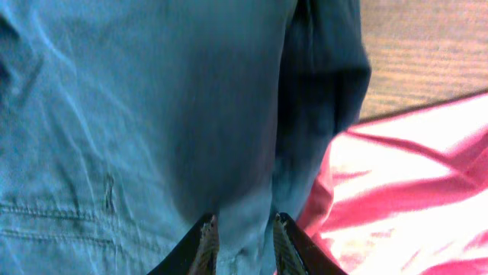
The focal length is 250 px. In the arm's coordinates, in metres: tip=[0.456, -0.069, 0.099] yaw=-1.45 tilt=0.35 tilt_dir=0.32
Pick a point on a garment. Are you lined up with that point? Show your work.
Garment: pixel (180, 101)
Where the gripper would land: (252, 175)
Error right in the picture ≈ -0.051 m
Error up in the picture ≈ 0.048 m
Picture right, in the arm's axes = (cos(yaw), sin(yaw)) = (cos(-1.45), sin(-1.45)) = (0.121, -0.993)
Picture up, in the arm's axes = (-sin(yaw), cos(yaw)) = (0.993, 0.121)
Move = error right × picture right + error up × picture up = -0.051 × (0.121, -0.993) + 0.048 × (0.993, 0.121) = (0.041, 0.056) m
Target = tip + move = (0.456, -0.069) + (0.041, 0.056) = (0.497, -0.013) m
Length of the move = √(0.041² + 0.056²) = 0.069 m
Lined up (within 0.02 m)? 0.069 ≥ 0.02, so no
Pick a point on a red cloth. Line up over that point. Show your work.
Red cloth: pixel (404, 172)
Where the gripper would land: (252, 175)
Error right in the picture ≈ 0.116 m
Error up in the picture ≈ -0.002 m
Picture right, in the arm's axes = (cos(yaw), sin(yaw)) = (cos(-1.45), sin(-1.45)) = (0.121, -0.993)
Picture up, in the arm's axes = (-sin(yaw), cos(yaw)) = (0.993, 0.121)
Move = error right × picture right + error up × picture up = 0.116 × (0.121, -0.993) + (-0.002) × (0.993, 0.121) = (0.012, -0.115) m
Target = tip + move = (0.456, -0.069) + (0.012, -0.115) = (0.468, -0.184) m
Length of the move = √(0.012² + (-0.115)²) = 0.116 m
Lined up before moving (within 0.02 m)? 0.116 ≥ 0.02, so no
